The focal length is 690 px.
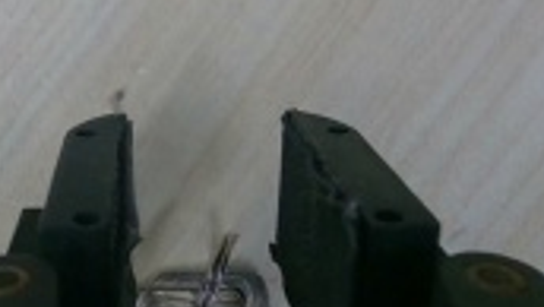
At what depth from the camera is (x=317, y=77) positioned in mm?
135

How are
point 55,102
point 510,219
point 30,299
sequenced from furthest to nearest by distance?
1. point 510,219
2. point 55,102
3. point 30,299

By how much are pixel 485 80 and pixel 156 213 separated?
69 mm

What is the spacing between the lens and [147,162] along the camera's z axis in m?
0.129

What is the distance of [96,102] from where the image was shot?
12.6 centimetres

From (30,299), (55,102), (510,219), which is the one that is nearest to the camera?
(30,299)

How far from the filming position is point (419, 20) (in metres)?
0.138

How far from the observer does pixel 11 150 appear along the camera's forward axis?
0.405 feet

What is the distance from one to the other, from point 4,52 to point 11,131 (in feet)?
0.049

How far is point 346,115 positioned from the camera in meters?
0.137

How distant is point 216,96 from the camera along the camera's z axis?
13.1 cm

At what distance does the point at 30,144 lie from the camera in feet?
0.407

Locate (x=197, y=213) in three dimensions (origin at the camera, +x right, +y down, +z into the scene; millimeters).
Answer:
(-15, 12, 133)

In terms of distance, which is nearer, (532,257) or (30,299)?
(30,299)

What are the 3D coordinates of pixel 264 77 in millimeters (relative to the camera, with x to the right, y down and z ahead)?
(-2, -15, 133)

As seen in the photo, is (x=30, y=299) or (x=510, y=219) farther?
(x=510, y=219)

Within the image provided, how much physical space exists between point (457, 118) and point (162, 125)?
0.058m

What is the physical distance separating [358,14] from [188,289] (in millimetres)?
61

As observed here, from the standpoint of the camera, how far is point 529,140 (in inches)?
5.75

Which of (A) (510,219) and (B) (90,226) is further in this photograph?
(A) (510,219)

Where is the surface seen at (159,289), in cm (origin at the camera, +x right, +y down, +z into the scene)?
(-2.1, 2.5, 12.7)

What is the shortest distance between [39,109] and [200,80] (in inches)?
1.22
